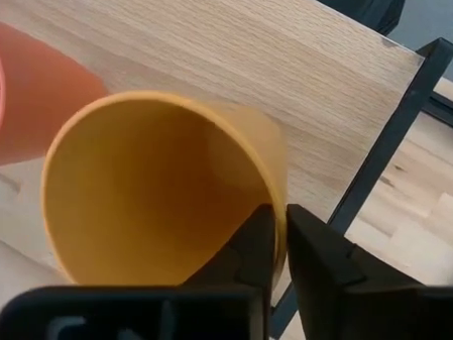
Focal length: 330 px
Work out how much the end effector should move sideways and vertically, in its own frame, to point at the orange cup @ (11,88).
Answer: left 11.6 centimeters and up 3.5 centimeters
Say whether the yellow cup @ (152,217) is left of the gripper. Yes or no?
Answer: yes
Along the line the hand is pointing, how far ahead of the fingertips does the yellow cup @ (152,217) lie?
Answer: 3.3 centimeters
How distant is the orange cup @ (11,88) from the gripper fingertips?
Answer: 13.1 centimeters
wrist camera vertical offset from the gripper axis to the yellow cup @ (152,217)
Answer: down 2.0 centimeters
